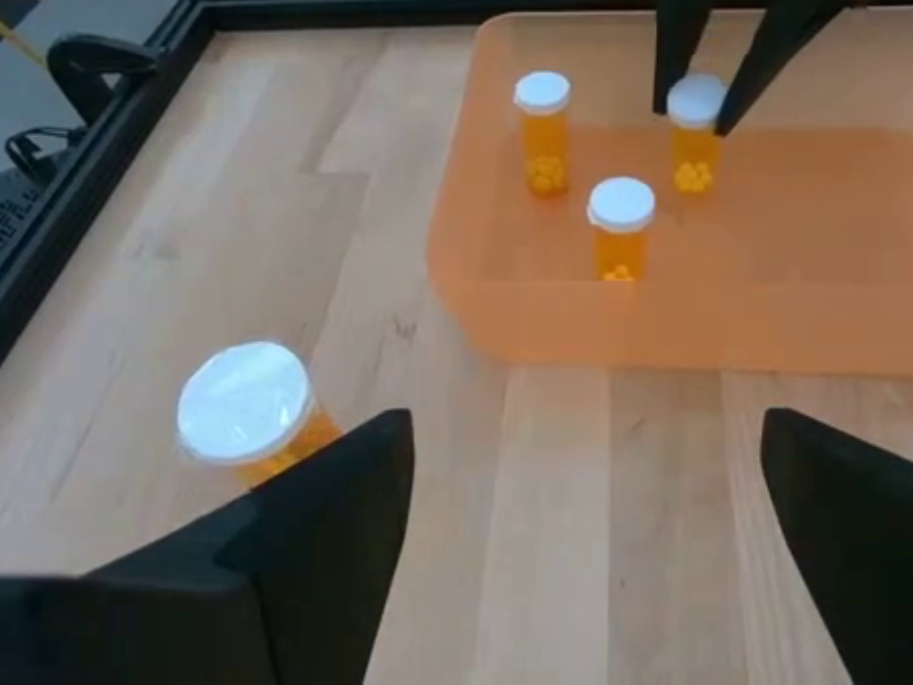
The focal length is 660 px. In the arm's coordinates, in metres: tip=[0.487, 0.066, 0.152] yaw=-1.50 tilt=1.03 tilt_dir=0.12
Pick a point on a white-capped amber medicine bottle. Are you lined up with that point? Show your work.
White-capped amber medicine bottle: pixel (255, 423)
Going straight down, the gripper lands at: (595, 653)
Offset right in the image ≈ -0.109 m
Offset up in the image ≈ 0.056 m
Image right, in the arm's axes = (cos(yaw), sin(yaw)) = (cos(-1.50), sin(-1.50)) = (0.071, -0.997)
Image up, in the arm's axes = (-sin(yaw), cos(yaw)) = (0.997, 0.071)
Move = offset right × image right + offset up × image up = -0.109 × (0.071, -0.997) + 0.056 × (0.997, 0.071) = (0.048, 0.113) m
Goal = tip + move = (0.487, 0.066) + (0.048, 0.113) = (0.535, 0.179) m
Distance to move = √(0.048² + 0.113²) = 0.123 m
Lined up (within 0.02 m)? 0.123 ≥ 0.02, so no
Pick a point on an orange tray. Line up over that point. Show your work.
Orange tray: pixel (897, 247)
Going straight down, the gripper lands at: (595, 653)
Offset right in the image ≈ 0.158 m
Offset up in the image ≈ 0.178 m
Image right, in the arm's axes = (cos(yaw), sin(yaw)) = (cos(-1.50), sin(-1.50)) = (0.071, -0.997)
Image up, in the arm's axes = (-sin(yaw), cos(yaw)) = (0.997, 0.071)
Move = offset right × image right + offset up × image up = 0.158 × (0.071, -0.997) + 0.178 × (0.997, 0.071) = (0.189, -0.145) m
Goal = tip + move = (0.487, 0.066) + (0.189, -0.145) = (0.676, -0.079) m
Distance to move = √(0.189² + (-0.145)²) = 0.238 m
Lined up before the move (within 0.02 m)? 0.238 ≥ 0.02, so no
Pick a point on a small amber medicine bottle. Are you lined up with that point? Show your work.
Small amber medicine bottle: pixel (619, 211)
Going straight down, the gripper lands at: (595, 653)
Offset right in the image ≈ 0.017 m
Offset up in the image ≈ 0.147 m
Image right, in the arm's axes = (cos(yaw), sin(yaw)) = (cos(-1.50), sin(-1.50)) = (0.071, -0.997)
Image up, in the arm's axes = (-sin(yaw), cos(yaw)) = (0.997, 0.071)
Move = offset right × image right + offset up × image up = 0.017 × (0.071, -0.997) + 0.147 × (0.997, 0.071) = (0.148, -0.007) m
Goal = tip + move = (0.487, 0.066) + (0.148, -0.007) = (0.635, 0.059) m
Distance to move = √(0.148² + (-0.007)²) = 0.148 m
Lined up (within 0.02 m)? 0.148 ≥ 0.02, so no
